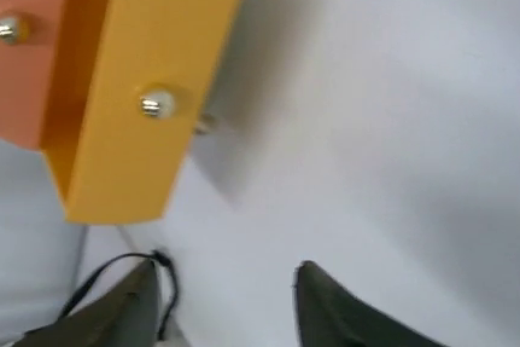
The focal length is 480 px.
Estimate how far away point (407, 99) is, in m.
0.310
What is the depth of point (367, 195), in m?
0.338
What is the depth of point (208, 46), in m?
0.305
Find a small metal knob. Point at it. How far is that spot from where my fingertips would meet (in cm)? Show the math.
Where the fingertips would meet: at (226, 269), depth ≈ 14.9 cm
Small metal knob: at (158, 103), depth ≈ 30.1 cm
Forward = object depth - fingertip depth = 30.1 - 14.9 = 15.2 cm
Right of the fingertips ≈ -4.6 cm
Down from the fingertips ≈ -8.3 cm
Total distance = sqrt(forward^2 + right^2 + down^2) = sqrt(15.2^2 + (-4.6)^2 + (-8.3)^2) = 17.9 cm
